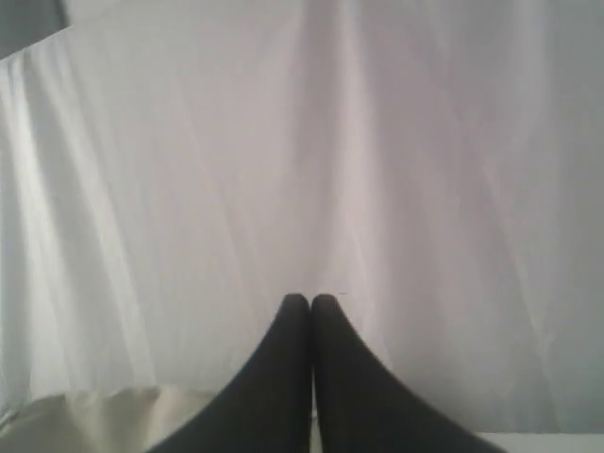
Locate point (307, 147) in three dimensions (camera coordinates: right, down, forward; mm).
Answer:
(12, -110, 857)

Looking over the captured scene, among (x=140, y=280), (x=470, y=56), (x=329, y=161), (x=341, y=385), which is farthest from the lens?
(x=140, y=280)

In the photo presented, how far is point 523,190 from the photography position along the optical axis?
721mm

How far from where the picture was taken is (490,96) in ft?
2.373

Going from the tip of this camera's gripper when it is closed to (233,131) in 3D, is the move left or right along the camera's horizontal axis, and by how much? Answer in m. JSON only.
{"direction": "left", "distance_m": 0.133}

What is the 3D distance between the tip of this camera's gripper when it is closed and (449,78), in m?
0.683

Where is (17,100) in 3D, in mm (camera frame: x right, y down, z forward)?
(-677, -254, 1121)

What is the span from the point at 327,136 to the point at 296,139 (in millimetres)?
60

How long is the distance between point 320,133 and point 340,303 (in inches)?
12.32

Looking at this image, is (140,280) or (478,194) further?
(140,280)

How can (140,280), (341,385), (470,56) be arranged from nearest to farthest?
(341,385) < (470,56) < (140,280)

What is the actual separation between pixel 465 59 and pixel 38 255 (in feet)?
3.486

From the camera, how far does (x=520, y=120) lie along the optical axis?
27.97 inches

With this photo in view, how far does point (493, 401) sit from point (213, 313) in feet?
1.796

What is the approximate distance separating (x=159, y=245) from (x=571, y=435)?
0.812m

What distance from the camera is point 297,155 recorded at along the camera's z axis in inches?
34.18

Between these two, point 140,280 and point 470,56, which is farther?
point 140,280

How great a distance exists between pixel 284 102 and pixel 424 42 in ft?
0.868

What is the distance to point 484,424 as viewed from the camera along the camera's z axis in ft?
2.593

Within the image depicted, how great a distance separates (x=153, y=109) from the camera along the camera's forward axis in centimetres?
96.2

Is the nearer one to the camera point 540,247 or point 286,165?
point 540,247

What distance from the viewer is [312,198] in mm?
867

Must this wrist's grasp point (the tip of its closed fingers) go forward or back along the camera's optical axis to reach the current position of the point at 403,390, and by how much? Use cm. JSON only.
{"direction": "back", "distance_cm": 4.6}

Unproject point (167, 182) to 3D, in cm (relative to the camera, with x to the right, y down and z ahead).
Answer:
(-28.0, -5.1, 97.9)

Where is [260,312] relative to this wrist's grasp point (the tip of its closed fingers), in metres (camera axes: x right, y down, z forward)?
(-0.082, 0.178, 0.811)

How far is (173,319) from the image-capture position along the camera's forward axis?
3.341ft

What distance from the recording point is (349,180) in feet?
2.678
